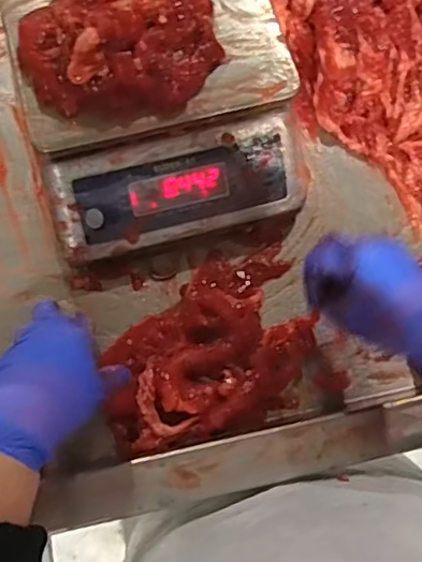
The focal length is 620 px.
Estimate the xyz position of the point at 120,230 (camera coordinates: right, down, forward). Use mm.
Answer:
(-77, -44, 527)

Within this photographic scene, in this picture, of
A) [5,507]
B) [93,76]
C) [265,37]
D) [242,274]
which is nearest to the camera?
[5,507]

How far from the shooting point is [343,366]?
558 millimetres

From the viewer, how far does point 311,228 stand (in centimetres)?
58.6

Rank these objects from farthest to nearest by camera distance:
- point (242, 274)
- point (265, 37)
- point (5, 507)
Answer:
1. point (242, 274)
2. point (265, 37)
3. point (5, 507)

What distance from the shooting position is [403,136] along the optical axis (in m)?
0.601

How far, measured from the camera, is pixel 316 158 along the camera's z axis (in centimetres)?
60.4

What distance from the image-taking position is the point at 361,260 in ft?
1.438

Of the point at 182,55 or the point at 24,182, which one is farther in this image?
the point at 24,182

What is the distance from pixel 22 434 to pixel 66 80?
258 mm

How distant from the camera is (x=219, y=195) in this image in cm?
53.8

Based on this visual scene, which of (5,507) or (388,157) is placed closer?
(5,507)

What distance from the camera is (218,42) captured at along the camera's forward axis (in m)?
0.502

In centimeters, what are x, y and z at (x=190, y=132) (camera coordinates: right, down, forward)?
(-1.7, -12.3, 50.6)

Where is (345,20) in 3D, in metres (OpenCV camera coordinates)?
(0.131, -0.253, 0.591)

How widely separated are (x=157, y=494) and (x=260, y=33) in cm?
38.1

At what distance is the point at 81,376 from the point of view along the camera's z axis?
41.5cm

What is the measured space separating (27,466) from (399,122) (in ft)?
1.488

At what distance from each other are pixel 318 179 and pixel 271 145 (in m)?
0.087

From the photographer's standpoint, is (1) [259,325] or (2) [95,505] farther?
(1) [259,325]

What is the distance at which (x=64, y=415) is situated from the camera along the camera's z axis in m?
0.390

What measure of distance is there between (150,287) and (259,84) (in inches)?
7.96

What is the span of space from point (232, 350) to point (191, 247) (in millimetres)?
106
